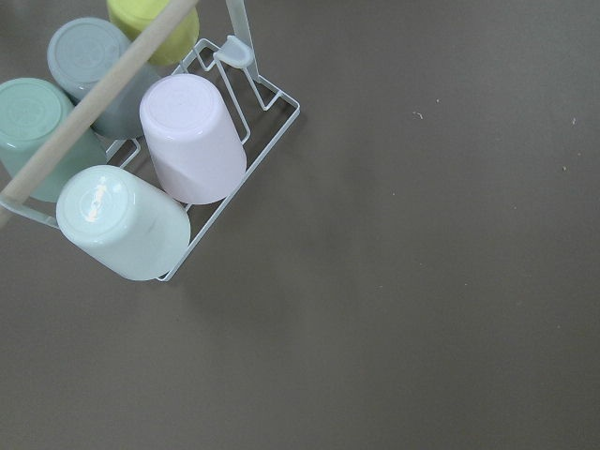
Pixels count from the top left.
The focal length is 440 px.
Camera-to-point (524, 280) range? (in centimetres) Digits only. 43.8
If I'm looking through this camera, how far away is point (349, 176)? (in centimetres) Digits only. 45.5
Depth to point (311, 77), please. (in centimetres) Digits only. 47.4
depth of point (118, 348)
(in centimetres) Digits only. 42.4
